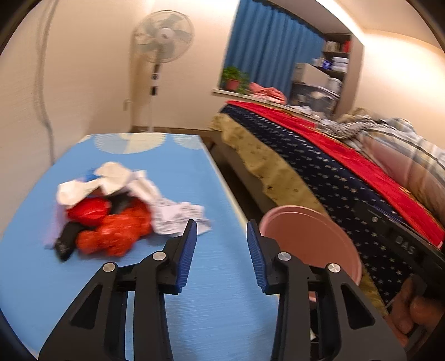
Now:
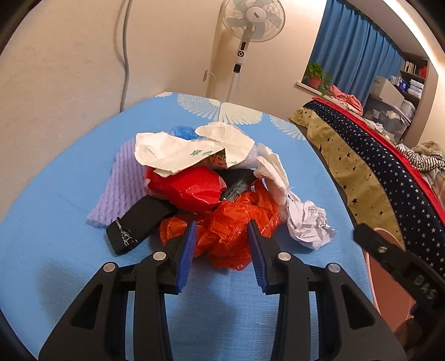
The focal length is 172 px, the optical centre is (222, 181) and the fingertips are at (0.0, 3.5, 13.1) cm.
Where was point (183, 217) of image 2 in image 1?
[88, 230]
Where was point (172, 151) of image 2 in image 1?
[77, 191]
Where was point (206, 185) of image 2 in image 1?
[94, 208]
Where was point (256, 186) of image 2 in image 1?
[135, 201]
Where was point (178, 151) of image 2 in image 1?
[78, 192]
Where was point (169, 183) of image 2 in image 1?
[74, 212]
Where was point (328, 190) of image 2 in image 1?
[212, 188]
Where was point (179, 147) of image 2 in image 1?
[81, 188]
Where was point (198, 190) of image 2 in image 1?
[89, 212]
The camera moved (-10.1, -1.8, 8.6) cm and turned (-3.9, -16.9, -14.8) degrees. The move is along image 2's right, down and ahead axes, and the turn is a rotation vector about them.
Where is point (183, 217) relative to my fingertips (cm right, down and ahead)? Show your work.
Same point in image 1: (88, 230)
Lens distortion: too large to triangulate
Depth ≈ 13.5 cm
Right of the camera ≈ -3.2 cm
Down from the camera ≈ 2.9 cm
Offset = (right, down, depth) - fingertips = (-3.2, 2.9, 13.5) - (0.0, 3.5, 13.1) = (-3.2, -0.6, 0.4) cm
If I closed now, would that point be between the fingertips? maybe
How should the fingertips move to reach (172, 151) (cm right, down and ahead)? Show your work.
Same point in image 1: (77, 191)
Lens distortion: too large to triangulate
Depth ≈ 15.1 cm
Right of the camera ≈ -4.6 cm
Down from the camera ≈ -2.8 cm
Offset = (right, down, depth) - fingertips = (-4.6, -2.8, 15.1) - (0.0, 3.5, 13.1) = (-4.6, -6.3, 2.0) cm
If I closed now, would that point be between the fingertips? no
